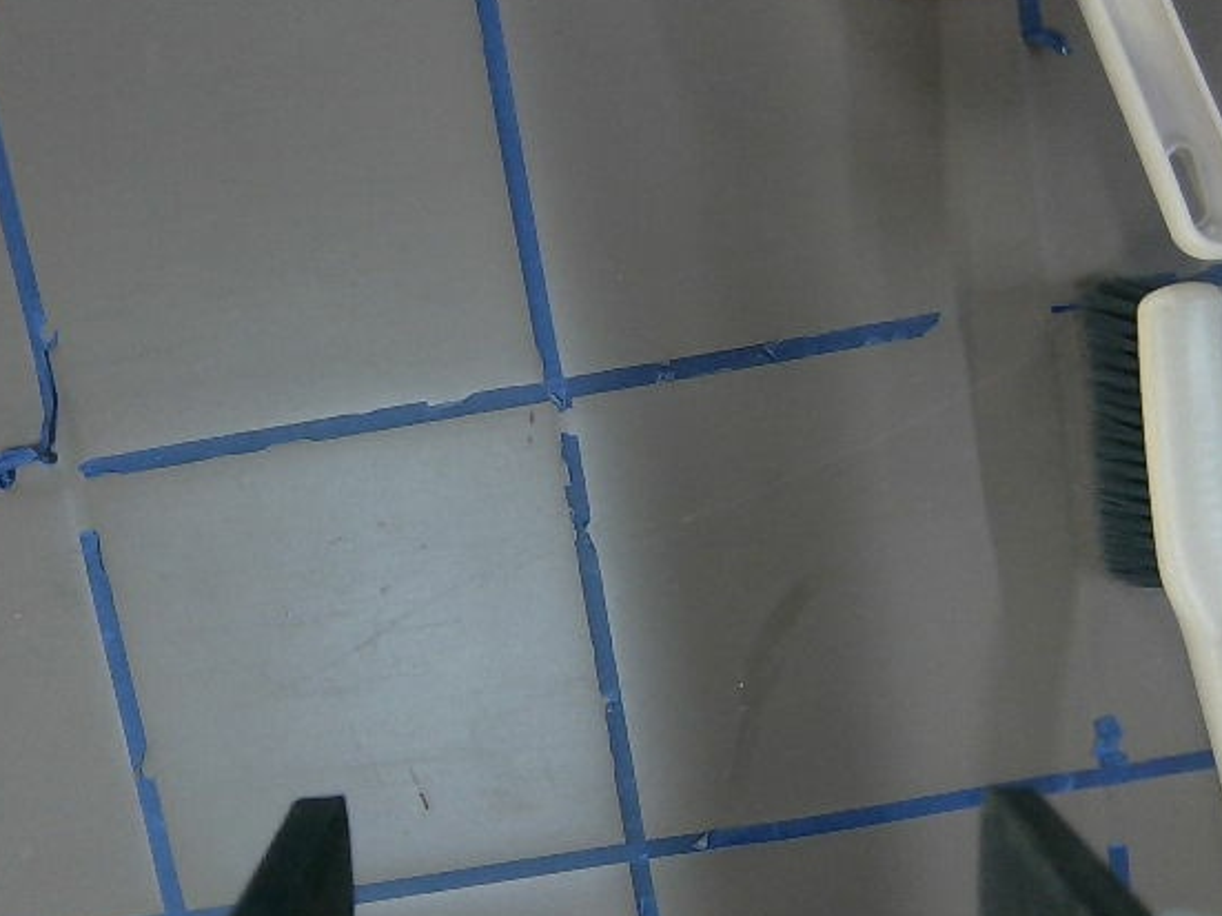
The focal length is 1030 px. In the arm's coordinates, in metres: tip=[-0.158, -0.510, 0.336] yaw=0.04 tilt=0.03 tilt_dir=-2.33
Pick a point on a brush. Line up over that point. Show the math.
Brush: at (1194, 582)
Going straight down, the gripper lands at: (616, 480)
Offset right in the image: about 0.259 m
Offset up in the image: about -0.042 m
Image right, in the arm's axes = (cos(yaw), sin(yaw)) = (cos(0.04), sin(0.04)) = (0.999, 0.040)
Image up, in the arm's axes = (-sin(yaw), cos(yaw)) = (-0.040, 0.999)
Move = offset right * image right + offset up * image up = 0.259 * (0.999, 0.040) + (-0.042) * (-0.040, 0.999) = (0.260, -0.032) m
Goal = tip + move = (-0.158, -0.510) + (0.260, -0.032) = (0.102, -0.542) m
Distance to move = sqrt(0.260^2 + (-0.032)^2) = 0.262 m
Lined up before the move (within 0.02 m)? 0.262 >= 0.02, so no
